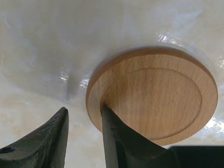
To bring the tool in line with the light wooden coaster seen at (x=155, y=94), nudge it right.
